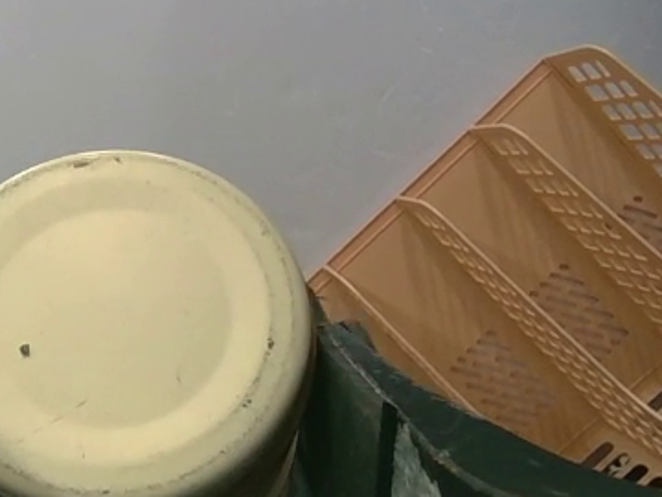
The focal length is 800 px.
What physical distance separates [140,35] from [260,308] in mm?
539

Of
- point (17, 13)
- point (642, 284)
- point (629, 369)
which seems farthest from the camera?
point (629, 369)

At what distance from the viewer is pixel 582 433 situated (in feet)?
2.37

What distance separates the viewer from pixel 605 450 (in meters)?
0.71

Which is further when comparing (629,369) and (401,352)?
(629,369)

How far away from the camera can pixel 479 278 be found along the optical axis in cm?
66.4

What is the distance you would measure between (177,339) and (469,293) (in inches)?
22.78

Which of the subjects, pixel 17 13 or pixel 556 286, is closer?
pixel 17 13

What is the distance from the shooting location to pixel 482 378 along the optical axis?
69.9cm

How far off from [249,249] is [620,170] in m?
0.62

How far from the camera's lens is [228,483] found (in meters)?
0.12

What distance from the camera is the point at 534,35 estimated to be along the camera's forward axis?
68.4 centimetres

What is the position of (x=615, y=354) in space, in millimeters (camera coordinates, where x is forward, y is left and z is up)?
(720, -228, -87)

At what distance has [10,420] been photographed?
109 mm

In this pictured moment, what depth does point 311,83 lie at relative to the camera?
648mm

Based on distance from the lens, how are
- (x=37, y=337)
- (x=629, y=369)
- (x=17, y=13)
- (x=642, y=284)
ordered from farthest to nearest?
(x=629, y=369)
(x=642, y=284)
(x=17, y=13)
(x=37, y=337)

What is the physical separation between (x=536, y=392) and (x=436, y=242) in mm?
155

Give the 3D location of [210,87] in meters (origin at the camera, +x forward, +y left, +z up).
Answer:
(0.631, 0.097, 0.128)

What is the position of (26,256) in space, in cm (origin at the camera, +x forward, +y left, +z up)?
(12.4, 5.0, -0.1)

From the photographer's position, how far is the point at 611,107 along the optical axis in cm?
65.8

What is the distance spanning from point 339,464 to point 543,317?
53.6cm

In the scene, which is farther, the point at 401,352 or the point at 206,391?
the point at 401,352

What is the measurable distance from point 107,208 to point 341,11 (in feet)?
1.80
